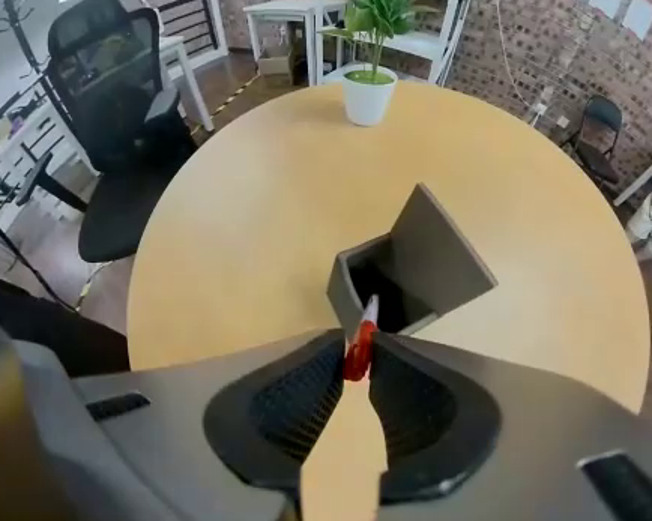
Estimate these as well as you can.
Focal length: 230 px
Say whether point (x=299, y=188) sits closer to the lens than point (x=221, y=33) does.
a) No
b) Yes
b

For point (x=218, y=283) and point (x=519, y=111), which is farther from the camera?
a) point (x=218, y=283)
b) point (x=519, y=111)
b

What depth would a depth sensor at the camera report for point (x=212, y=189)?
a) 235 millimetres
b) 341 millimetres
b

